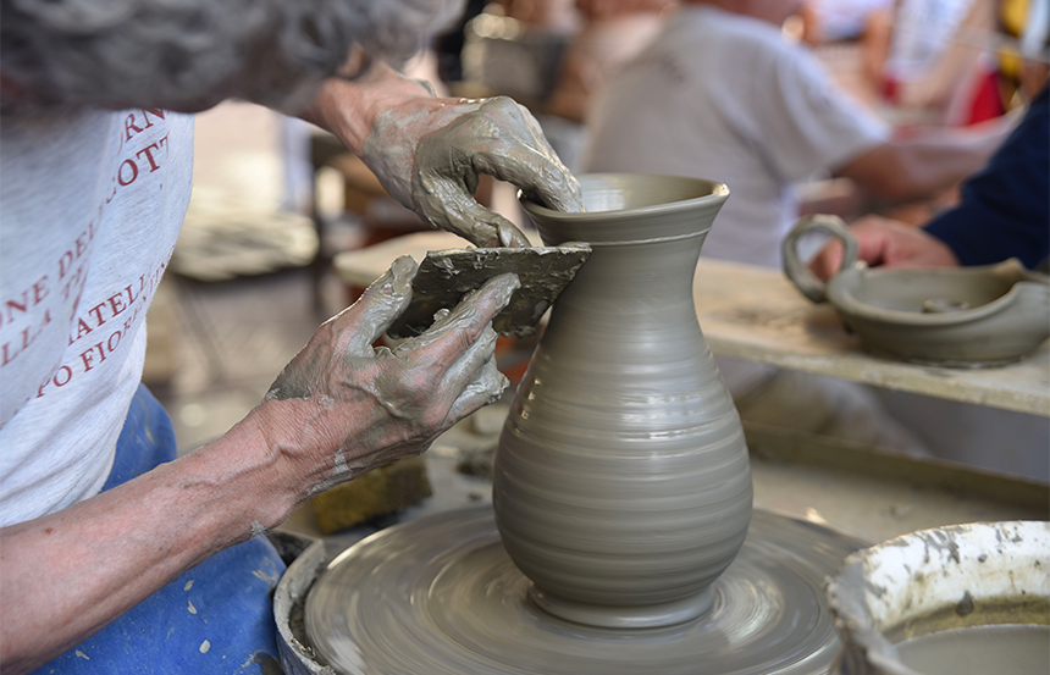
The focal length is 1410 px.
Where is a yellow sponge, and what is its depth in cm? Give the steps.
Position in the image: (372, 494)
Edge pixels: (318, 516), (425, 474)
Size in pixels = √((425 − 318)² + (516 − 474)²) = 115 px
Physical size ≈ 8.7 cm
Distance from the camera = focal length × physical size ÷ size in pixels = 1410 × 8.7 ÷ 115 = 106.7 cm
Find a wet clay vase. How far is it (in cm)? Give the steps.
Position in the image: (625, 420)
Edge pixels: (614, 625), (636, 175)
Size in pixels = √((636 − 614)² + (625 − 175)²) = 451 px
Physical size ≈ 27.5 cm
Distance from the camera = focal length × physical size ÷ size in pixels = 1410 × 27.5 ÷ 451 = 86.0 cm
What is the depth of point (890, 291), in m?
1.238
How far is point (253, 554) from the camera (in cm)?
90.5
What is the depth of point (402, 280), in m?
0.804
